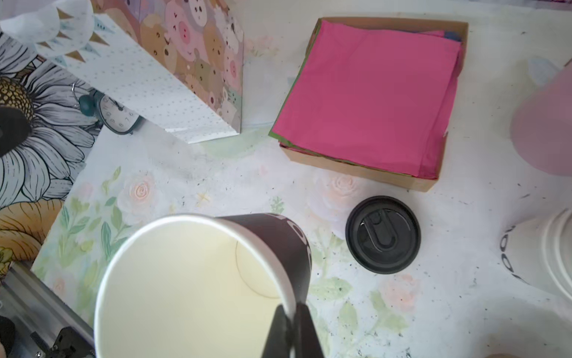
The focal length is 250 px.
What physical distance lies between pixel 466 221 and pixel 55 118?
75.6cm

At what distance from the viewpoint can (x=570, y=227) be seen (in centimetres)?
17.8

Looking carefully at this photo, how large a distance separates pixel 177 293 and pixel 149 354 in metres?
0.027

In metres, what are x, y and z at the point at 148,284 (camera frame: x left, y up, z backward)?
(0.067, -0.047, -0.124)

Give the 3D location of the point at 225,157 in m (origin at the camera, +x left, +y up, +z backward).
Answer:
(0.108, 0.036, -0.447)

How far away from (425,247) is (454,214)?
0.183 feet

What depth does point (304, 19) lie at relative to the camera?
46.3 cm

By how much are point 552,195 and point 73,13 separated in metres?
0.542

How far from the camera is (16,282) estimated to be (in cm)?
52.4

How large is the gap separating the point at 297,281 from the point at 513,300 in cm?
33.3

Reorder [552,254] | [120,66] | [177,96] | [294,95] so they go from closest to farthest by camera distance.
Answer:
[552,254] → [120,66] → [177,96] → [294,95]

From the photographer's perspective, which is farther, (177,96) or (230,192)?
(230,192)

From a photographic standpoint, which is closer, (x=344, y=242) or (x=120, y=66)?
(x=120, y=66)

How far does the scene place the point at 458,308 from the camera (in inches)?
11.93

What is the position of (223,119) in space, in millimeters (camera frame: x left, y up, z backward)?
(99, 88, -395)

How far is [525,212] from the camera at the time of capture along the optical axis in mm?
303

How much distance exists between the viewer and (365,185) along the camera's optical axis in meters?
0.367

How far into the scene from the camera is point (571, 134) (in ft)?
0.789

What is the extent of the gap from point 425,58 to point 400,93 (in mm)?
56

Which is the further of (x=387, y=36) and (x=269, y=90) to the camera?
(x=269, y=90)

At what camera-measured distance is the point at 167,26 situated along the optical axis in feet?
0.972

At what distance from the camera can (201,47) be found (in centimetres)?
35.5

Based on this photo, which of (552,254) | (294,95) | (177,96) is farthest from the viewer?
(294,95)
